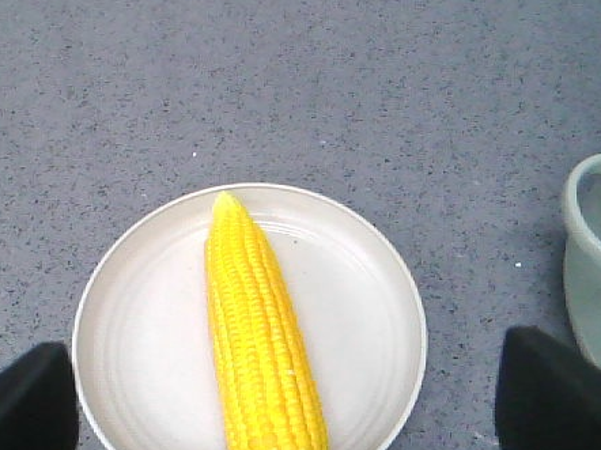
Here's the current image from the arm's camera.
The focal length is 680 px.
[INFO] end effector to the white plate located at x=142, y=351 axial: 23.5 cm
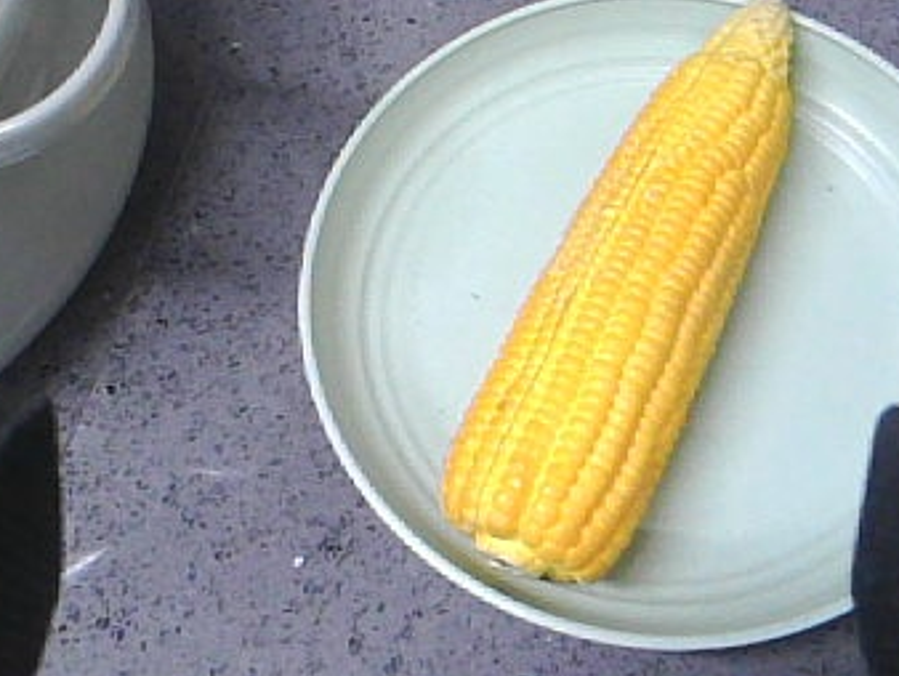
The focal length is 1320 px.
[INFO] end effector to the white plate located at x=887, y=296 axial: 23.1 cm
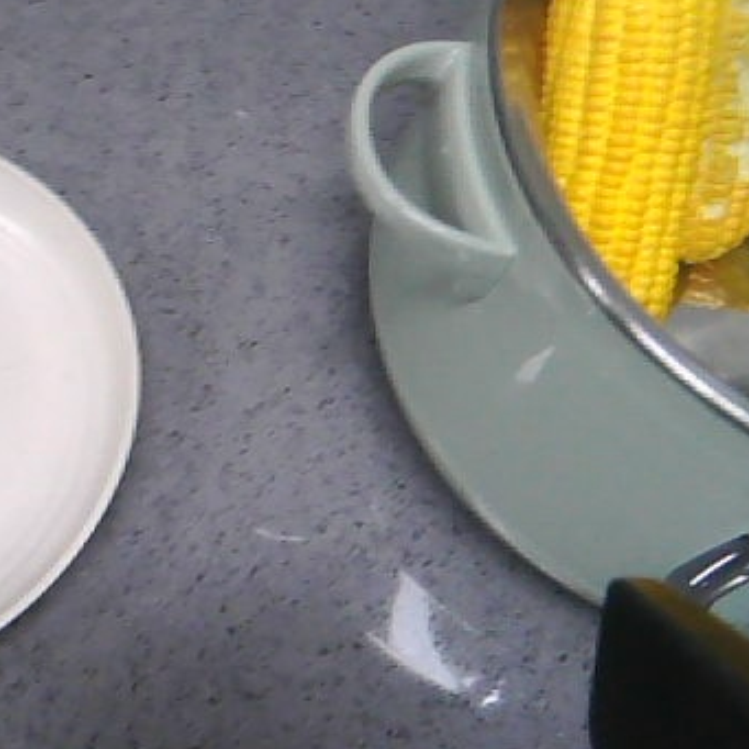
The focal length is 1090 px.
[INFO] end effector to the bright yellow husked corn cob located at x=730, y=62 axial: 23.8 cm
